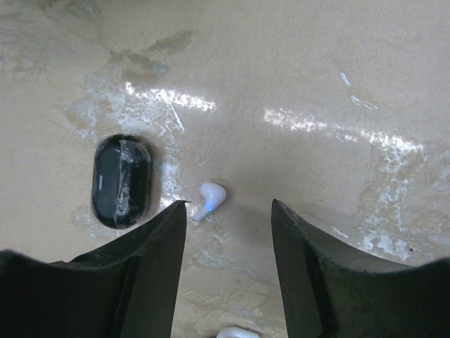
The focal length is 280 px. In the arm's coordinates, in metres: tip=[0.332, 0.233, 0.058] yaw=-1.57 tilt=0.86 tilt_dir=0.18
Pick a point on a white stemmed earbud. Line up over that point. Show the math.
White stemmed earbud: pixel (214, 193)
Going straight down, the gripper lands at: (242, 196)
Gap right in the picture ≈ -0.018 m
Gap up in the picture ≈ 0.002 m
Picture right, in the arm's axes = (cos(yaw), sin(yaw)) = (cos(-1.57), sin(-1.57)) = (0.001, -1.000)
Picture up, in the arm's axes = (-sin(yaw), cos(yaw)) = (1.000, 0.001)
Move = gap right × picture right + gap up × picture up = -0.018 × (0.001, -1.000) + 0.002 × (1.000, 0.001) = (0.002, 0.018) m
Goal = tip + move = (0.332, 0.233) + (0.002, 0.018) = (0.334, 0.251) m
Length of the move = √(0.002² + 0.018²) = 0.018 m
Lined up already (within 0.02 m)? 0.018 < 0.02, so yes
